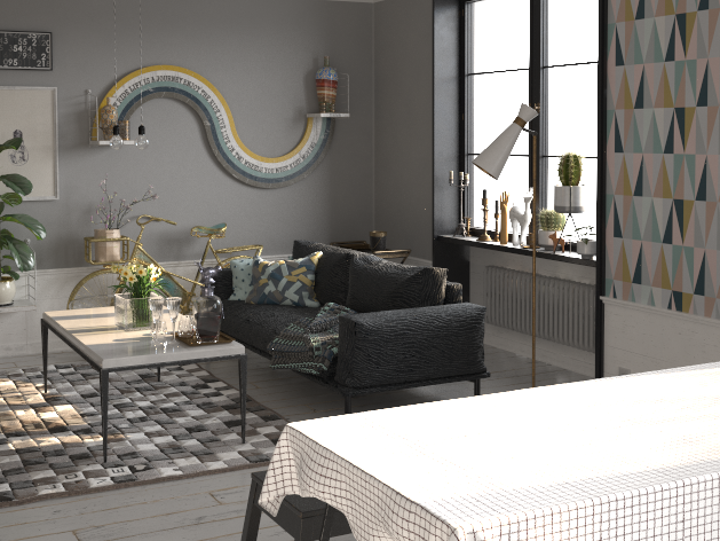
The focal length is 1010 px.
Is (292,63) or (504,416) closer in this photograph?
(504,416)

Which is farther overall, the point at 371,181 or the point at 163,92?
the point at 371,181

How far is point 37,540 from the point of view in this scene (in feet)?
12.9

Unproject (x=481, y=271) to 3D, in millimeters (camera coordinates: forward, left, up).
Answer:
(7603, -899, 1)

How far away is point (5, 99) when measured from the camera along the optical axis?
6.88 meters

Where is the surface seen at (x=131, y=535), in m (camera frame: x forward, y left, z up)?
(3.99, 0.89, -1.02)

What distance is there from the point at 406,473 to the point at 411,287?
354 cm

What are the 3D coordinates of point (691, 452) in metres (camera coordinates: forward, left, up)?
(2.51, -0.79, -0.43)

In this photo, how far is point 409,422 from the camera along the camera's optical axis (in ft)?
8.99

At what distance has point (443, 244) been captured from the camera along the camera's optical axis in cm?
759

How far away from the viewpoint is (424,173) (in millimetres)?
7677

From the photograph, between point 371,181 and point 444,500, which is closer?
point 444,500

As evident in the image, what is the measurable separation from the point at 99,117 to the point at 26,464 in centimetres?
319

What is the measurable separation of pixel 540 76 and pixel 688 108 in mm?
1505

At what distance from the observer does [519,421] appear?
276 centimetres

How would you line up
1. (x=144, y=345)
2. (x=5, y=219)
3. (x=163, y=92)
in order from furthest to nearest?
(x=163, y=92) > (x=5, y=219) > (x=144, y=345)

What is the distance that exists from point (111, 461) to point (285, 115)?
382 centimetres

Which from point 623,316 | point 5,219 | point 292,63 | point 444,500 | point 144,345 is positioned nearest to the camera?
point 444,500

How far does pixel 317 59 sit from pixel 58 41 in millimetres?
2052

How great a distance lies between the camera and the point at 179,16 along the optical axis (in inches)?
292

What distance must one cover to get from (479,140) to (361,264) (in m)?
1.82

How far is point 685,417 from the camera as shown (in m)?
2.80

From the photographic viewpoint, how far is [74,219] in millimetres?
7238
